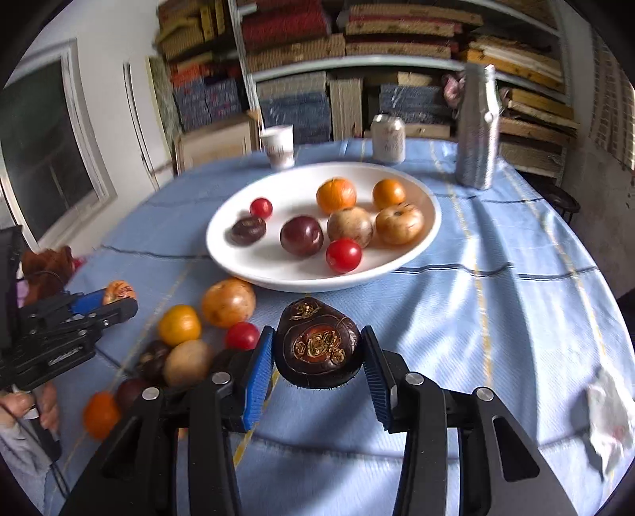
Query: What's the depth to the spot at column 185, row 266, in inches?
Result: Around 10.7 inches.
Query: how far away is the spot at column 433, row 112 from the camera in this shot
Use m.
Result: Around 0.969 metres.
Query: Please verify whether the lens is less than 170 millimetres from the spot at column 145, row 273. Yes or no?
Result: No.
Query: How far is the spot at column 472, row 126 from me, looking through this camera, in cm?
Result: Around 27.1 centimetres.
